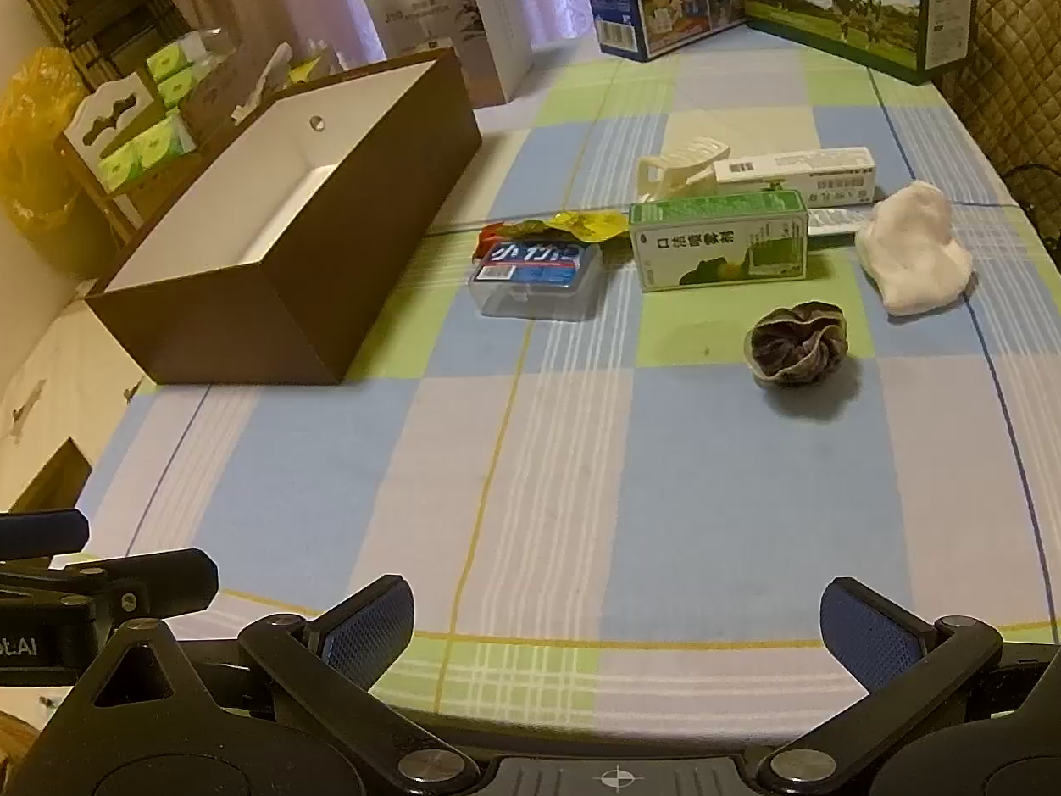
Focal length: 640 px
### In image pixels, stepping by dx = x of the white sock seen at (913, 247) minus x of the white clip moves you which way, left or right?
right

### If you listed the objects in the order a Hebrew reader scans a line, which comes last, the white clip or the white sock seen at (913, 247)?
the white clip

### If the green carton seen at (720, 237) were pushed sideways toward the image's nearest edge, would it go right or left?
right

